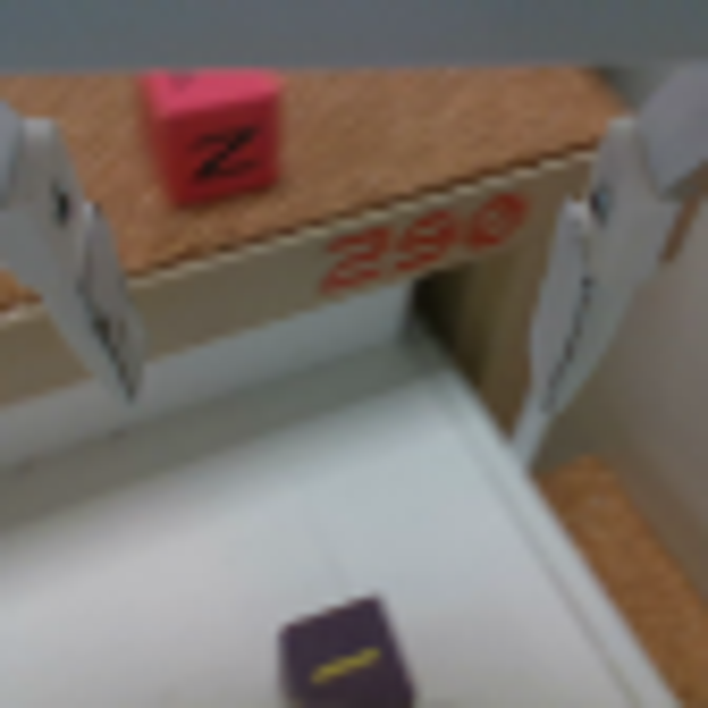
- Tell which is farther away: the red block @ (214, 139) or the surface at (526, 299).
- the surface at (526, 299)
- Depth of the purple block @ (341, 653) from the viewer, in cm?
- 33.0cm
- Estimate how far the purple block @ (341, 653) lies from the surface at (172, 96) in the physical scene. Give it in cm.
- 20.5cm
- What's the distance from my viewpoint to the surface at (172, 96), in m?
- 0.251m
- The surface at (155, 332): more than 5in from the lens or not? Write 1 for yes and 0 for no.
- 1
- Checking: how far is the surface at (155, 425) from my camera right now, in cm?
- 39.1cm
